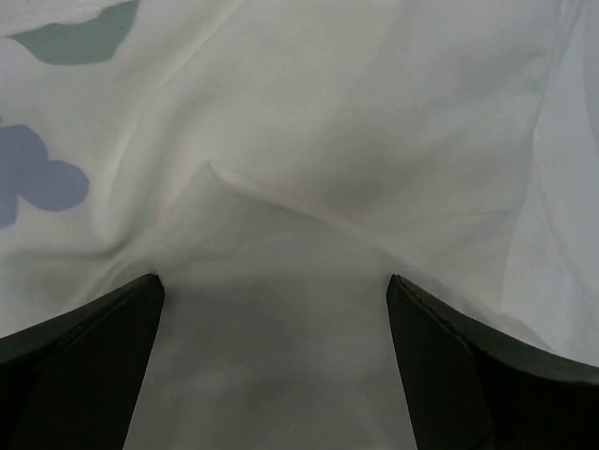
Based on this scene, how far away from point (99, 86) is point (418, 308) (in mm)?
125

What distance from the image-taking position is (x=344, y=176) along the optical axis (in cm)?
15.5

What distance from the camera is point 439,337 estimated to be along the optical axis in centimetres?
10.0

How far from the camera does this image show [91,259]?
0.148 meters

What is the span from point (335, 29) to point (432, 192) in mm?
69

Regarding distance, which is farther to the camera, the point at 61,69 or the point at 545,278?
the point at 545,278

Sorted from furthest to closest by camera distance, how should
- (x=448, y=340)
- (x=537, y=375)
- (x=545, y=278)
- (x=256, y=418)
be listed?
(x=545, y=278) > (x=256, y=418) > (x=448, y=340) > (x=537, y=375)

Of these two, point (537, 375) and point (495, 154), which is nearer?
point (537, 375)

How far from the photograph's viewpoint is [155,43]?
142 millimetres

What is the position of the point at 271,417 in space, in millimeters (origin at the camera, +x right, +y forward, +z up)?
(-11, 160, -75)

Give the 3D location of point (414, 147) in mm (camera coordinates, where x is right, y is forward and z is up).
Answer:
(43, 160, 29)

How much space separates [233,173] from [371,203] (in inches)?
2.07

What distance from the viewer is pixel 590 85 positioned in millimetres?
168

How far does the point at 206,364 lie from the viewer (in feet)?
0.512

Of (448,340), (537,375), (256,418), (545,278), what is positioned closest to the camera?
(537,375)

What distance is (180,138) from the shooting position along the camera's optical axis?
14.8cm

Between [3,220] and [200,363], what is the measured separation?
0.279 ft

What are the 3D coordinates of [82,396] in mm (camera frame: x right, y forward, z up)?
(-49, 92, -39)

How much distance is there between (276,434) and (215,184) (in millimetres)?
99

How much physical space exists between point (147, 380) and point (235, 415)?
0.118 ft

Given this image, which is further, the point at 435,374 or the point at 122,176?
the point at 122,176

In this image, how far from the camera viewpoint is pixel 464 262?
0.561ft

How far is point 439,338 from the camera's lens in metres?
0.100
